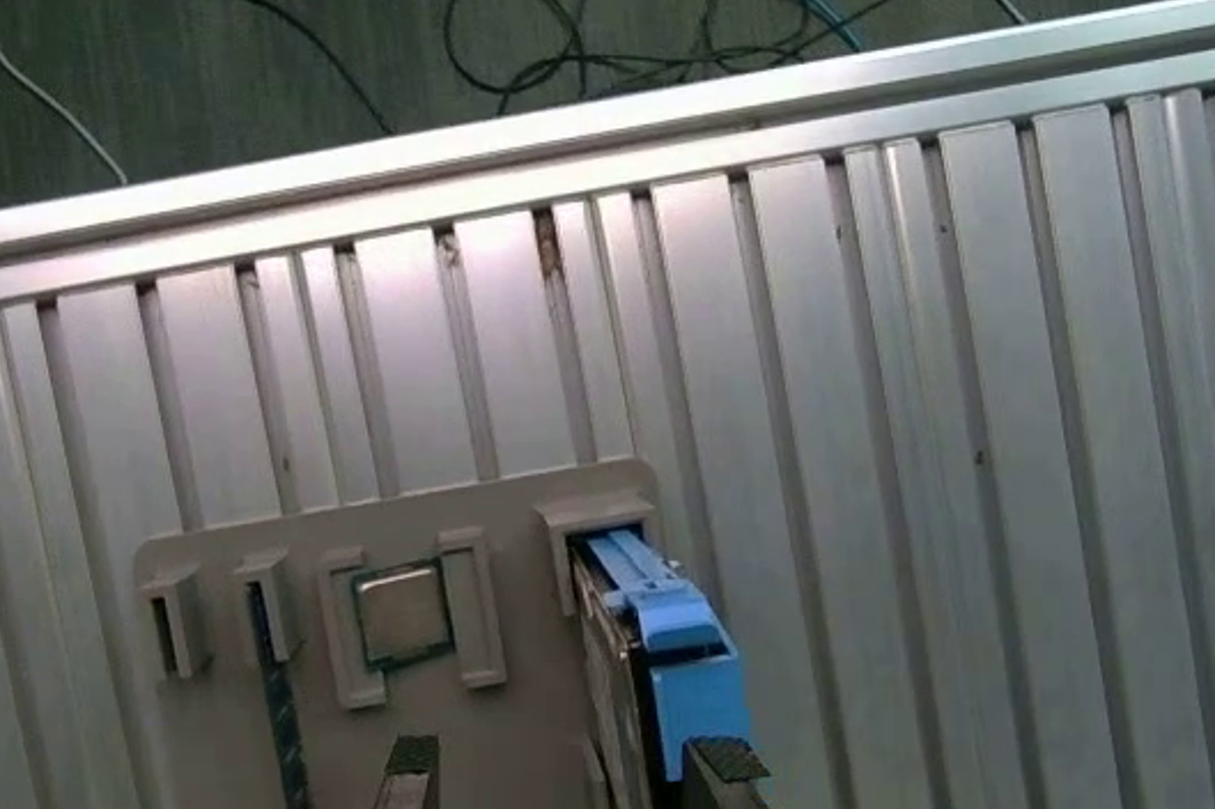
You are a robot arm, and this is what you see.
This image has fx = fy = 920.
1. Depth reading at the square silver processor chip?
I'd estimate 0.349 meters.
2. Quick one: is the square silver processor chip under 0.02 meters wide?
no
